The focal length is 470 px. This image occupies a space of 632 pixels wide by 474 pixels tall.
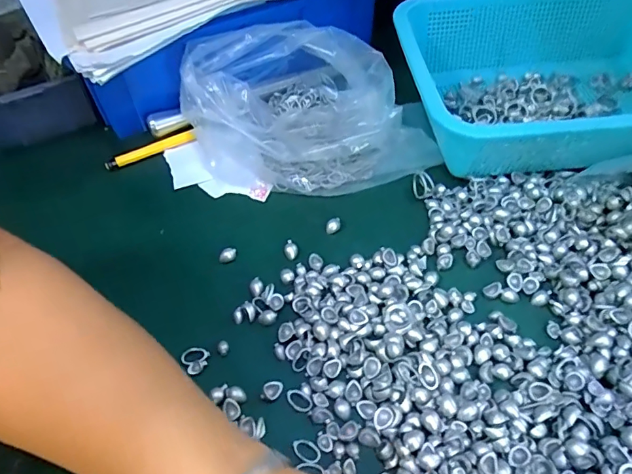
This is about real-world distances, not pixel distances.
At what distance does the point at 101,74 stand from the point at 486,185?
0.293 metres

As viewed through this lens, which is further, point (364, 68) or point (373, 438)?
point (364, 68)

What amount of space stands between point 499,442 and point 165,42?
343 millimetres

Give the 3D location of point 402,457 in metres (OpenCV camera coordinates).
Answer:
(0.046, 0.117, 0.250)

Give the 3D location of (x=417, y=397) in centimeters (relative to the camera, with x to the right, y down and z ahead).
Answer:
(5.7, 9.1, 26.9)

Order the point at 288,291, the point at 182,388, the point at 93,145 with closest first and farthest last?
1. the point at 182,388
2. the point at 288,291
3. the point at 93,145

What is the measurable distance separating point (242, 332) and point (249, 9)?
0.257 metres

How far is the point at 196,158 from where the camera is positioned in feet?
1.344

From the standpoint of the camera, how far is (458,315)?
1.003 ft

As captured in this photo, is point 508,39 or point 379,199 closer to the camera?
point 379,199

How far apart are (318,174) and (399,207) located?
0.231ft

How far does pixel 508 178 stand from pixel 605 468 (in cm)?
20.8

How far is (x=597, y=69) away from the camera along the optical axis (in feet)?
1.470

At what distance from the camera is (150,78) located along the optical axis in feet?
1.300

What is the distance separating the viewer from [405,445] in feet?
0.820

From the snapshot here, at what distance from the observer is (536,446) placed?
254mm

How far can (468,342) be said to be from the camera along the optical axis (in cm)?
29.1

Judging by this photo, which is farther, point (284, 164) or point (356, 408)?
point (284, 164)

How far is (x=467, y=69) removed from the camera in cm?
44.8

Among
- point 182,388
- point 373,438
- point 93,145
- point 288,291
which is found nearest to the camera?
point 182,388

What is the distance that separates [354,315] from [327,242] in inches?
2.73

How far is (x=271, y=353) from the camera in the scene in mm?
295

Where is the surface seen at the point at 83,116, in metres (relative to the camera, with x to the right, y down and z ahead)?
(-0.215, -0.112, 0.437)
